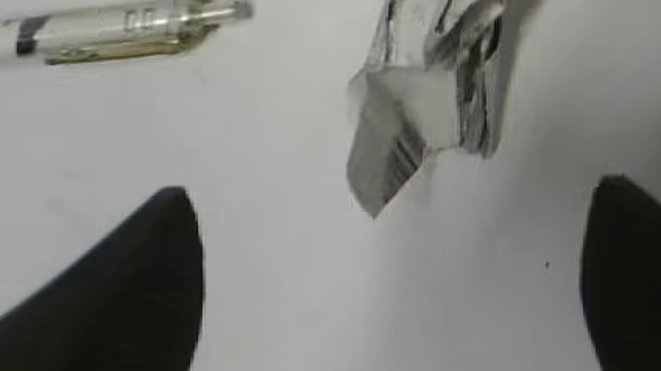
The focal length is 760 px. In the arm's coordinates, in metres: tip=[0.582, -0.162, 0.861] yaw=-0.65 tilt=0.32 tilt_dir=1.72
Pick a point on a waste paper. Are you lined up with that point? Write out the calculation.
Waste paper: at (445, 35)
Going straight down, the gripper lands at: (456, 127)
Offset right in the picture ≈ -0.001 m
Offset up in the picture ≈ 0.026 m
Picture right, in the arm's axes = (cos(yaw), sin(yaw)) = (cos(-0.65), sin(-0.65)) = (0.796, -0.605)
Picture up, in the arm's axes = (-sin(yaw), cos(yaw)) = (0.605, 0.796)
Move = offset right × picture right + offset up × picture up = -0.001 × (0.796, -0.605) + 0.026 × (0.605, 0.796) = (0.015, 0.021) m
Target = tip + move = (0.582, -0.162) + (0.015, 0.021) = (0.597, -0.141) m
Length of the move = √(0.015² + 0.021²) = 0.026 m
Lined up (within 0.02 m)? 0.026 ≥ 0.02, so no
